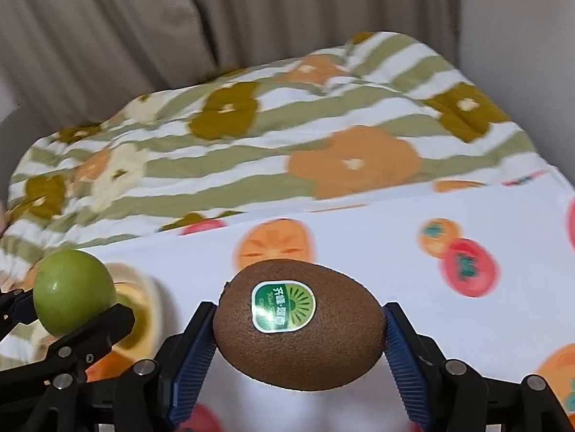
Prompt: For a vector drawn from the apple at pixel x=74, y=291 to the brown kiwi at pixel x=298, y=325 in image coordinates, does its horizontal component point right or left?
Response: Right

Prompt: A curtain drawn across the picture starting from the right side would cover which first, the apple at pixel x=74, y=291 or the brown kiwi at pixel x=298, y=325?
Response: The brown kiwi

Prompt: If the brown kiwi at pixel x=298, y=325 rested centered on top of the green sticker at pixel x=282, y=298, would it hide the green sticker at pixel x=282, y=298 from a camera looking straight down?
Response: Yes

